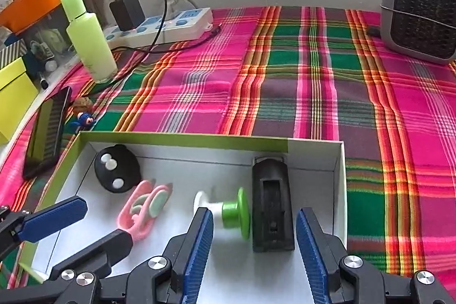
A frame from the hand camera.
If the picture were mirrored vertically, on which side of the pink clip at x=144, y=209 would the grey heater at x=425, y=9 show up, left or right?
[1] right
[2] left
1
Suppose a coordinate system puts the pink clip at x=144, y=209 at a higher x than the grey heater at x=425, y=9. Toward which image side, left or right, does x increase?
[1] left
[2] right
1
